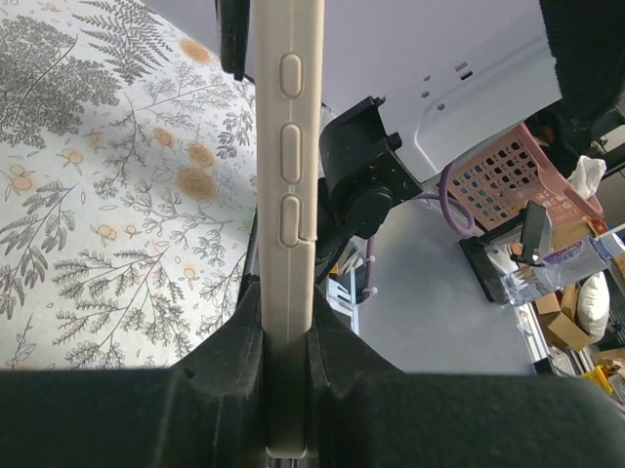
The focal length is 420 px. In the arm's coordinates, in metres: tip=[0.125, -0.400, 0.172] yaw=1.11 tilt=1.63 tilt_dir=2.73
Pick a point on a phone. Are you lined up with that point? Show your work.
Phone: pixel (293, 186)
Spot straight below the gripper: (119, 425)
Error right in the image ≈ -0.039 m, ignoring height (the point only appears right of the landing spot because of the viewpoint)
Error up in the image ≈ -0.024 m, ignoring height (the point only appears above the landing spot because of the viewpoint)
Image right, in the arm's axes = (cos(yaw), sin(yaw)) = (cos(1.11), sin(1.11)) = (0.445, 0.896)
Image up, in the arm's axes = (-sin(yaw), cos(yaw)) = (-0.896, 0.445)
Move = error right × image right + error up × image up = -0.039 × (0.445, 0.896) + (-0.024) × (-0.896, 0.445) = (0.004, -0.046) m
Target = tip + move = (0.125, -0.400) + (0.004, -0.046) = (0.129, -0.446) m
Length of the move = √(0.004² + (-0.046)²) = 0.046 m
Lined up (within 0.02 m)? 0.046 ≥ 0.02, so no
